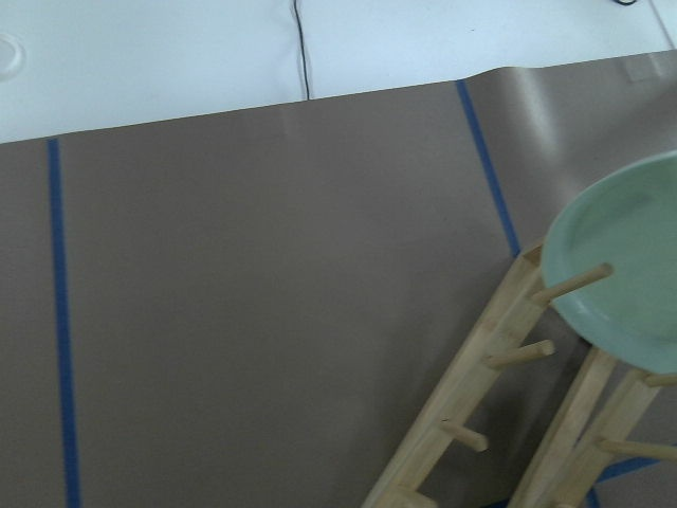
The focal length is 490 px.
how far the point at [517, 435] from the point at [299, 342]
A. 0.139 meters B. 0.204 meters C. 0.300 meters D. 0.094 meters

B.

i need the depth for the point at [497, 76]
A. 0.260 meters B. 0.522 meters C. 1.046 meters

B.

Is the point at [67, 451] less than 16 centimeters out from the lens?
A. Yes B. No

B.

